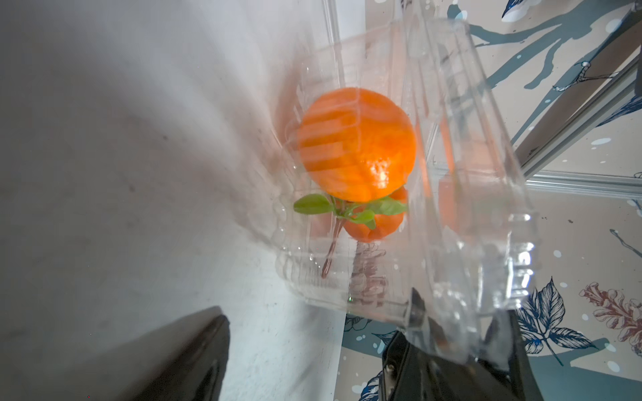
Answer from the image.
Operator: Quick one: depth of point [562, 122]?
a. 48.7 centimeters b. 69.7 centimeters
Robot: a
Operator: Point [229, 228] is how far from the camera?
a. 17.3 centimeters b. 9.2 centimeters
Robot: b
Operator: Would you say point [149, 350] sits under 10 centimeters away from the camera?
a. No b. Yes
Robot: b
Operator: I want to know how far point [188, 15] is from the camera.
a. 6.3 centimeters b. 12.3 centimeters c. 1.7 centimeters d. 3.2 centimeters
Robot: a
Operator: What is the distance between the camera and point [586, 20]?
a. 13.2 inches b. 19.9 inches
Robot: a
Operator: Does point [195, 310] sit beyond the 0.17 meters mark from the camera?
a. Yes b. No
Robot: b
